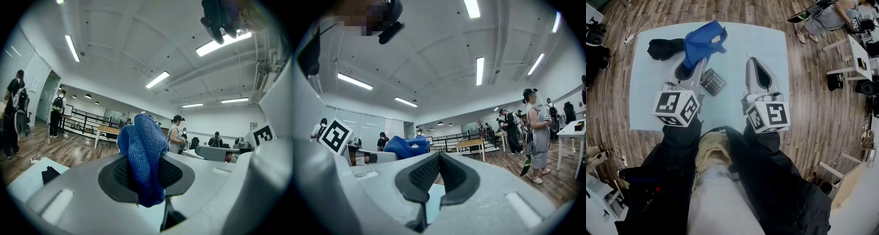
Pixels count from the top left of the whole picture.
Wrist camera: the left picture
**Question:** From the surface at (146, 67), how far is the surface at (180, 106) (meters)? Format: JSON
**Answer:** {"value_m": 3.98}

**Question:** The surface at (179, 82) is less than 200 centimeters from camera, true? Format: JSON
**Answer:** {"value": false}

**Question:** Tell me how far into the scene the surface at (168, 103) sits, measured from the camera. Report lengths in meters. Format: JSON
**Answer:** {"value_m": 5.02}

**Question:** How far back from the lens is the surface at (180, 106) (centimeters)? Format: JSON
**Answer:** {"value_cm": 518}

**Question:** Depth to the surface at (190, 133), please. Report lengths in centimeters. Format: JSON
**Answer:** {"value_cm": 453}

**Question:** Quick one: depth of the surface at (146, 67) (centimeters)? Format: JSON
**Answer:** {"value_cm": 266}

